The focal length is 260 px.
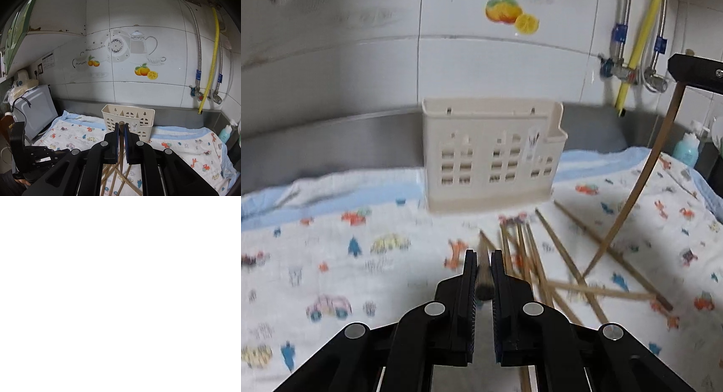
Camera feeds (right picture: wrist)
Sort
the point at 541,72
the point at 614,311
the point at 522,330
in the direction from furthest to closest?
the point at 541,72 → the point at 614,311 → the point at 522,330

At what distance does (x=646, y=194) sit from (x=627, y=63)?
12.13 inches

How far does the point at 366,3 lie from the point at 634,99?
2.057 ft

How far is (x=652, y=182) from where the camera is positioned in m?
0.482

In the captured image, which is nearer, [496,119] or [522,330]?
[522,330]

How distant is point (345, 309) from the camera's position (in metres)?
0.220

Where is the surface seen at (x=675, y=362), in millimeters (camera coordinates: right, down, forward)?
(212, 185, 179)

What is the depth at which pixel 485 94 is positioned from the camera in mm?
416

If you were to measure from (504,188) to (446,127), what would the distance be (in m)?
0.122

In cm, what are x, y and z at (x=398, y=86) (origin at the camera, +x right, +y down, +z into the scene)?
(-12.7, -16.5, 35.4)

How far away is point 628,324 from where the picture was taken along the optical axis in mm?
228

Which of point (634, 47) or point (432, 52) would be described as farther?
point (634, 47)

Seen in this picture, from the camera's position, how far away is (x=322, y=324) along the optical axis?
200mm

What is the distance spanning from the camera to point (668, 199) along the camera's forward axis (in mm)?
431

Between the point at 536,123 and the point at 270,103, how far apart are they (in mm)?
392

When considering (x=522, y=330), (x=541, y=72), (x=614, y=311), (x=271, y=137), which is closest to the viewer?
(x=522, y=330)

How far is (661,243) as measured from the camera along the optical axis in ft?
1.094

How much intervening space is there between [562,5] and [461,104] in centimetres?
27.9

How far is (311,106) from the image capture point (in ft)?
1.020

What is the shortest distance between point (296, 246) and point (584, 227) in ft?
1.301

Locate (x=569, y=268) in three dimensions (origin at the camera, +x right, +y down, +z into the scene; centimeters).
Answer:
(10.5, 8.7, 29.2)

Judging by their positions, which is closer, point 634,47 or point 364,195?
point 364,195

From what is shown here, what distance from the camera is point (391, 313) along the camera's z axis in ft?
0.746
